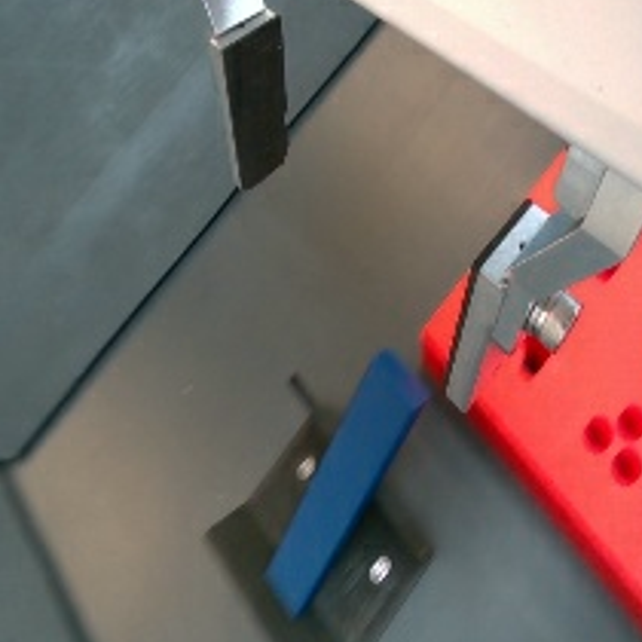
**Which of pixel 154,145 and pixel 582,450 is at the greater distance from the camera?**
pixel 154,145

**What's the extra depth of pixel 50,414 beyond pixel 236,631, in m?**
0.078

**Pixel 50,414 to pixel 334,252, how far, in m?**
0.272

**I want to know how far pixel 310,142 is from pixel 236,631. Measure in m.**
0.316

